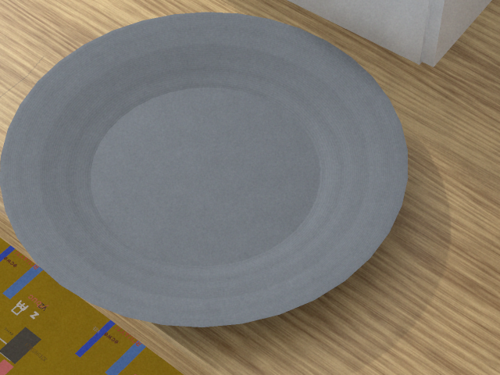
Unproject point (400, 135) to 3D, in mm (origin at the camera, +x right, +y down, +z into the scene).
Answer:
(91, -31, 729)

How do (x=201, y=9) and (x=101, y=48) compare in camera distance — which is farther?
(x=201, y=9)

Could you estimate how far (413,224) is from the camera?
71.4cm

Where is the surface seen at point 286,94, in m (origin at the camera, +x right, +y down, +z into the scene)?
(0.023, -0.059, 0.770)

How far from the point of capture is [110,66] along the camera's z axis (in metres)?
0.78

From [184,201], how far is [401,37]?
18.7cm

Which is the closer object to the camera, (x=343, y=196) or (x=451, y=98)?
(x=343, y=196)

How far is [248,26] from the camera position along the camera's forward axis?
2.594 ft

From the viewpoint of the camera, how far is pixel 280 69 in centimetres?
77.8

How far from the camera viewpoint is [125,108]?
766 millimetres

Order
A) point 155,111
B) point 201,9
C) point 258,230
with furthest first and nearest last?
point 201,9 > point 155,111 > point 258,230

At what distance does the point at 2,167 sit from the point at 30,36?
0.13 meters

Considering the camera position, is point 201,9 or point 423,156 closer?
point 423,156

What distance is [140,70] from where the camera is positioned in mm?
778

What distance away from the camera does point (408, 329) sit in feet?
2.20

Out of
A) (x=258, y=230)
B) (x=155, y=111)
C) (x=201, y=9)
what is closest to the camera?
(x=258, y=230)

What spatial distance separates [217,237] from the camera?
0.70m

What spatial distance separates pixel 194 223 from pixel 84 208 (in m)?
0.07

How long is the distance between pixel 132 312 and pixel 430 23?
27.4 centimetres

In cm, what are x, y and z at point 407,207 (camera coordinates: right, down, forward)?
(9.4, 1.2, 72.2)

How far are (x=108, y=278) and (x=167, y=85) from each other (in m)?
0.16

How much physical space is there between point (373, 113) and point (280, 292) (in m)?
0.14

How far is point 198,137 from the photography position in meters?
0.75
